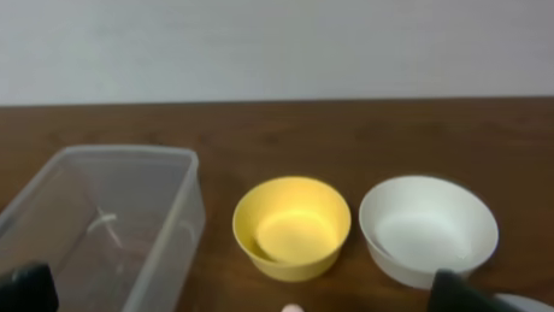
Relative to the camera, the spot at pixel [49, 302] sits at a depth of 3.6 in.
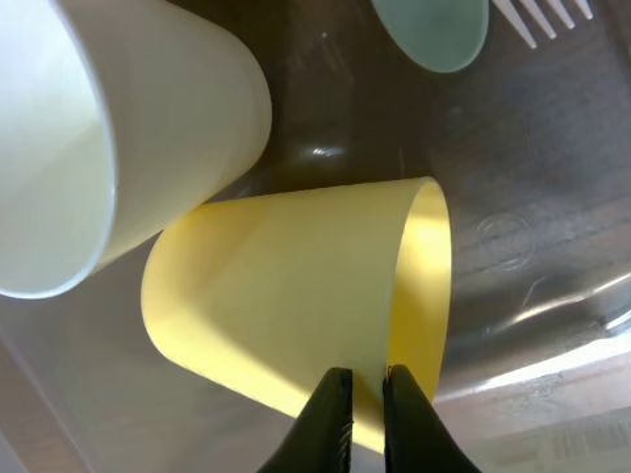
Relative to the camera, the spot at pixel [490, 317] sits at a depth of 5.9 in.
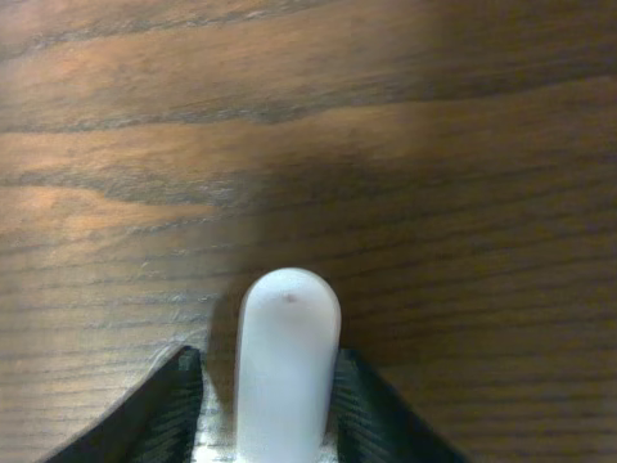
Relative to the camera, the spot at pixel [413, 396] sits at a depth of 3.8 in.
